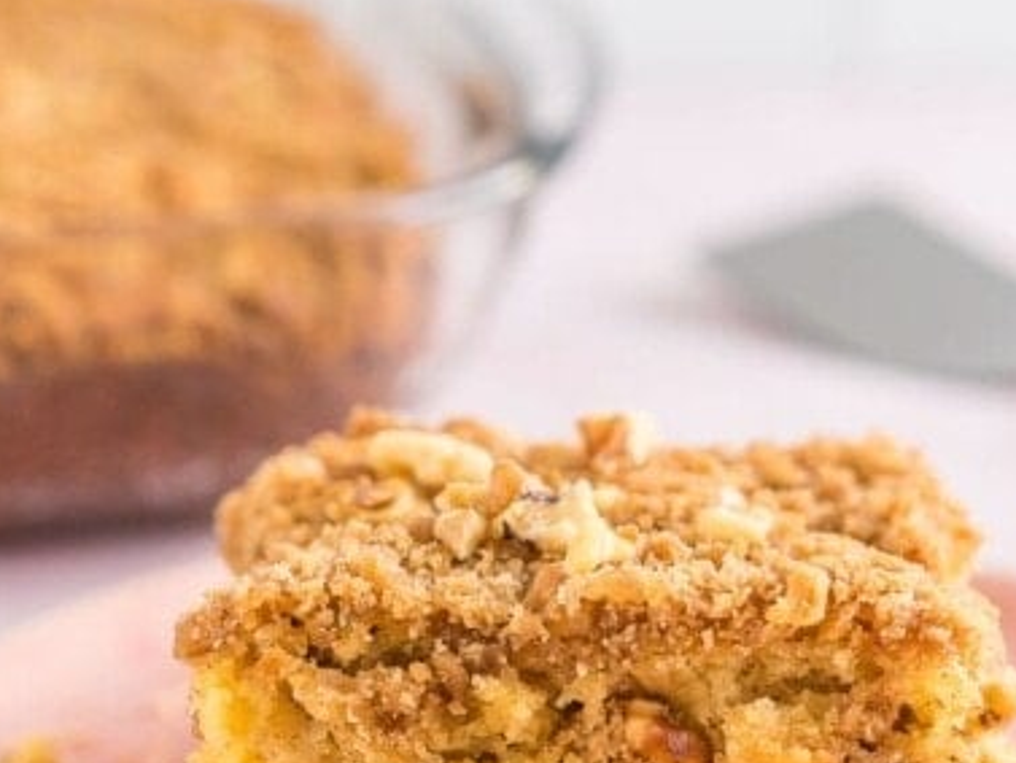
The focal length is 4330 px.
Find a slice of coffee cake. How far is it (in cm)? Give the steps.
Position in the image: (599, 705)
Endpoints: (195, 688), (1011, 713)
Size in the image = sqrt((1011 - 195)^2 + (713 - 688)^2) = 816 px
Actual size: about 7.8 cm
Depth = focal length * actual size / size in the image = 4330 * 7.8 / 816 = 41.4 cm
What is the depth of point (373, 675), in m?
0.41
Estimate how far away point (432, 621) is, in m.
0.41
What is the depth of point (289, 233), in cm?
52.2
